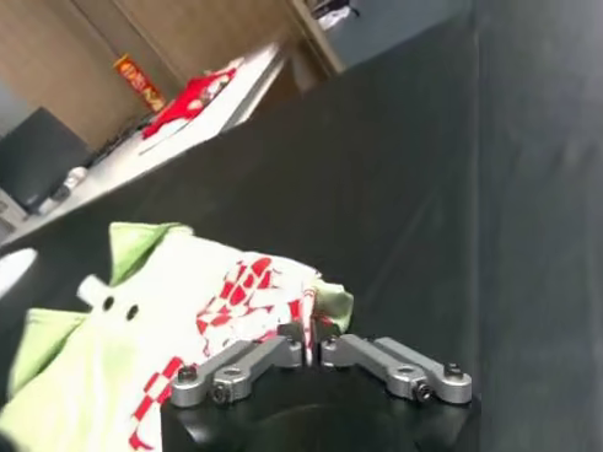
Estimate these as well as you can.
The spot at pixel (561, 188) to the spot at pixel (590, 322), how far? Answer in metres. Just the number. 0.083
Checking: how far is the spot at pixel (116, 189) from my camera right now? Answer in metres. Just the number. 0.925
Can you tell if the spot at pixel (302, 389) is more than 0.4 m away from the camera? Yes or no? No
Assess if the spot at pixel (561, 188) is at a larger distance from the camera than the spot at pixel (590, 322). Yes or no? Yes
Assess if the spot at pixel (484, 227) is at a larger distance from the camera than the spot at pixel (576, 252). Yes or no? Yes
